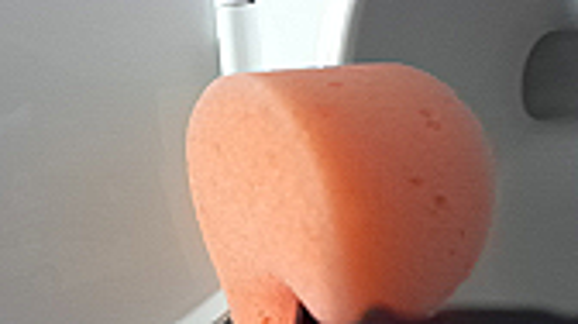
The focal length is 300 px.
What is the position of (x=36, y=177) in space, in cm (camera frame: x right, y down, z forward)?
(-15.4, 0.8, 18.8)

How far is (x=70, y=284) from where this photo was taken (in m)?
0.20

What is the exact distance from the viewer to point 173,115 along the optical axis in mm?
212

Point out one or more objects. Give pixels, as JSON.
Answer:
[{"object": "sponge", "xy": [345, 191]}]

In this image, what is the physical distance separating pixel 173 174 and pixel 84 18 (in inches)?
4.40

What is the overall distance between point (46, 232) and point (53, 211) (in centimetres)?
1.4

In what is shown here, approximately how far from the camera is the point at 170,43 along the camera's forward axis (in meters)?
0.21

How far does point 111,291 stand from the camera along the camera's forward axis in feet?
0.68

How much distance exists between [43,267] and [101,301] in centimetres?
4.3

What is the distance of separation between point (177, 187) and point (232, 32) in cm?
11.5

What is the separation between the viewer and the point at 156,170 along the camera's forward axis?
0.21 meters

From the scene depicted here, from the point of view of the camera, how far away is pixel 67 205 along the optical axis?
0.20 meters

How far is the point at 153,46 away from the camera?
0.663 feet

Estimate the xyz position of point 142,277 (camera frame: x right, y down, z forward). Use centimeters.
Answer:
(-9.9, 8.0, 21.4)

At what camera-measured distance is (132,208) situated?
210 millimetres
